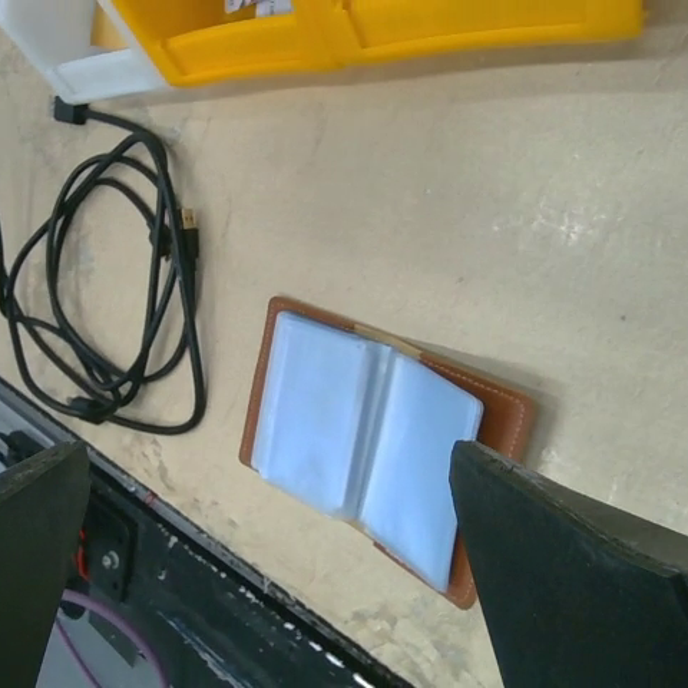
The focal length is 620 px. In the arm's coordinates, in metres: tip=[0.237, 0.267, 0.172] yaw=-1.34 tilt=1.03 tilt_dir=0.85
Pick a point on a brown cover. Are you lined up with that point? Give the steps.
Brown cover: at (509, 409)
Where the gripper would land, going straight down: (523, 405)
Offset right in the image ≈ -0.006 m
Offset up in the image ≈ -0.002 m
Image right, in the arm's axes = (cos(yaw), sin(yaw)) = (cos(-1.34), sin(-1.34)) = (0.229, -0.973)
Image up, in the arm's axes = (-sin(yaw), cos(yaw)) = (0.973, 0.229)
Move = offset right × image right + offset up × image up = -0.006 × (0.229, -0.973) + (-0.002) × (0.973, 0.229) = (-0.003, 0.005) m
New position = tip + move = (0.237, 0.267) + (-0.003, 0.005) = (0.234, 0.272) m
Distance to move = √((-0.003)² + 0.005²) = 0.006 m
Lined up (within 0.02 m)? 0.006 < 0.02, so yes
